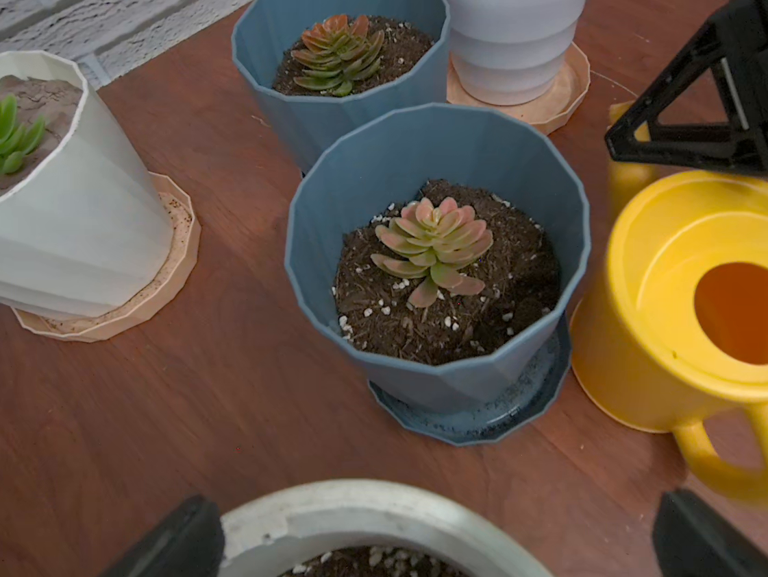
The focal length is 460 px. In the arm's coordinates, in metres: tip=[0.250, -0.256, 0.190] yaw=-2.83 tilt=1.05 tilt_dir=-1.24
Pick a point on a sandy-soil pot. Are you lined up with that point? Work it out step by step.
Sandy-soil pot: at (468, 145)
Where the gripper would land if it went straight down: (447, 525)
Error right in the image ~ 0.011 m
Error up in the image ~ 0.176 m
Image right, in the arm's axes = (cos(yaw), sin(yaw)) = (cos(-2.83), sin(-2.83)) = (-0.952, -0.307)
Image up, in the arm's axes = (-sin(yaw), cos(yaw)) = (0.307, -0.952)
Move = error right * image right + error up * image up = 0.011 * (-0.952, -0.307) + 0.176 * (0.307, -0.952) = (0.044, -0.171) m
Goal = tip + move = (0.250, -0.256) + (0.044, -0.171) = (0.294, -0.427) m
Length of the move = sqrt(0.044**2 + (-0.171)**2) = 0.177 m
Lined up (within 0.02 m)? 0.177 >= 0.02, so no
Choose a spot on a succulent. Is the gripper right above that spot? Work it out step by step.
Succulent: at (440, 237)
Where the gripper would land if it went straight down: (447, 525)
Error right in the image ~ -0.003 m
Error up in the image ~ 0.123 m
Image right, in the arm's axes = (cos(yaw), sin(yaw)) = (cos(-2.83), sin(-2.83)) = (-0.952, -0.307)
Image up, in the arm's axes = (-sin(yaw), cos(yaw)) = (0.307, -0.952)
Move = error right * image right + error up * image up = -0.003 * (-0.952, -0.307) + 0.123 * (0.307, -0.952) = (0.041, -0.116) m
Goal = tip + move = (0.250, -0.256) + (0.041, -0.116) = (0.291, -0.372) m
Length of the move = sqrt(0.041**2 + (-0.116)**2) = 0.123 m
Lined up (within 0.02 m)? 0.123 >= 0.02, so no
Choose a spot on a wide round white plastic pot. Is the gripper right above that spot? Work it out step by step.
Wide round white plastic pot: at (514, 12)
Where the gripper would land if it went straight down: (447, 525)
Error right in the image ~ 0.047 m
Error up in the image ~ 0.286 m
Image right, in the arm's axes = (cos(yaw), sin(yaw)) = (cos(-2.83), sin(-2.83)) = (-0.952, -0.307)
Image up, in the arm's axes = (-sin(yaw), cos(yaw)) = (0.307, -0.952)
Move = error right * image right + error up * image up = 0.047 * (-0.952, -0.307) + 0.286 * (0.307, -0.952) = (0.043, -0.287) m
Goal = tip + move = (0.250, -0.256) + (0.043, -0.287) = (0.293, -0.543) m
Length of the move = sqrt(0.043**2 + (-0.287)**2) = 0.290 m
Lined up (within 0.02 m)? 0.290 >= 0.02, so no
